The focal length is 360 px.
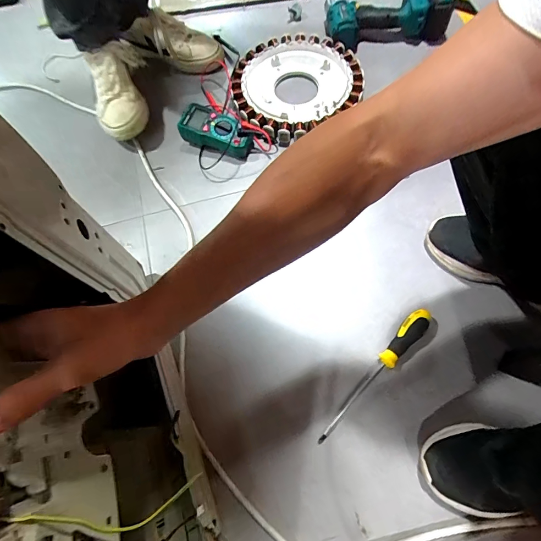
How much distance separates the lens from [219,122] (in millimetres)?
676

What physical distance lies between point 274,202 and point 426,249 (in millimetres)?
430

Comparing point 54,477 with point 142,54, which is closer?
point 54,477

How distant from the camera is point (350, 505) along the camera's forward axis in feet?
1.579

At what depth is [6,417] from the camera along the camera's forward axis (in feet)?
0.675

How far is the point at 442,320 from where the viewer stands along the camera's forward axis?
561 mm

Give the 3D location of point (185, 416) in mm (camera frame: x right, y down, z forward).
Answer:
(-113, 194, 475)

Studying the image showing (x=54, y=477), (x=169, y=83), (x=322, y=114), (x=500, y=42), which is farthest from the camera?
(x=169, y=83)

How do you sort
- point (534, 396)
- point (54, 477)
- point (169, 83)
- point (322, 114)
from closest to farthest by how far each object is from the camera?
point (54, 477), point (534, 396), point (322, 114), point (169, 83)

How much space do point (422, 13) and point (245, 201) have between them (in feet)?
2.434

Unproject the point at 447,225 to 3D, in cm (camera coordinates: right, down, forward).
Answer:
(28.6, -7.3, 57.6)

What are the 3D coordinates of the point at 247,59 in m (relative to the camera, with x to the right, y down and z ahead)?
(-0.048, -0.438, 0.741)

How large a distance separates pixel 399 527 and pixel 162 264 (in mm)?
527

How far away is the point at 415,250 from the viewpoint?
608 millimetres

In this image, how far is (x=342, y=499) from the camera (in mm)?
484

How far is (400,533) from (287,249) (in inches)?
16.94

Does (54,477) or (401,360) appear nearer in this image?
(54,477)

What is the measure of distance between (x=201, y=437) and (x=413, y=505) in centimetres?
29.8

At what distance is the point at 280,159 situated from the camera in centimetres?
27.2

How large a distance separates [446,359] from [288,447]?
0.271 m

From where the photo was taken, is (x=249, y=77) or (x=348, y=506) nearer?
(x=348, y=506)

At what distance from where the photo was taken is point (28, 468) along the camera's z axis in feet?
0.790

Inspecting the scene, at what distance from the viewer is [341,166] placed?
0.260 meters
